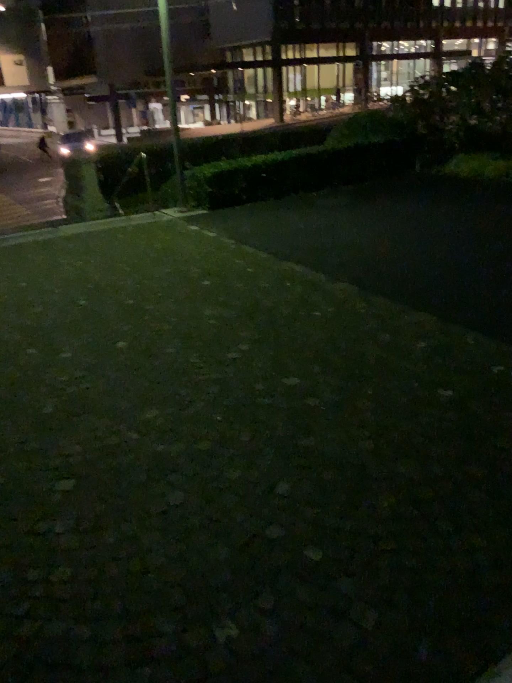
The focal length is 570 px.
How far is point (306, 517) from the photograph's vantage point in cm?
252

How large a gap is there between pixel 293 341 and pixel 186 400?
1.05 m

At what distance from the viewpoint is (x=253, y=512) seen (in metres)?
2.58

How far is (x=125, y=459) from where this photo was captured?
304cm

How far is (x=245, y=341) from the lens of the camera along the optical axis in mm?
4328

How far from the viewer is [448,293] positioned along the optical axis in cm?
491

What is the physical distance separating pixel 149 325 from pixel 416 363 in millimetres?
2204

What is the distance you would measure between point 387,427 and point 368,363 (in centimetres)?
80

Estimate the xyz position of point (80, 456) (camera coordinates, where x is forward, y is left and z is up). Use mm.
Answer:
(3080, 947, -662)

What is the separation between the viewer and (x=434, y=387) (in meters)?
3.50

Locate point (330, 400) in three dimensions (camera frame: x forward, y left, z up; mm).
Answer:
(3455, -461, -402)

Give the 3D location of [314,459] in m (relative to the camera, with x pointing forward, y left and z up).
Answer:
(2.92, -0.31, -0.64)

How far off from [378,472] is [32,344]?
305 centimetres

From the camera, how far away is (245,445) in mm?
3096

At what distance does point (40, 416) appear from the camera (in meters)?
3.51

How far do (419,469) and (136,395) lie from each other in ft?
6.07

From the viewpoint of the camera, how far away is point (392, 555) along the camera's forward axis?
229 centimetres
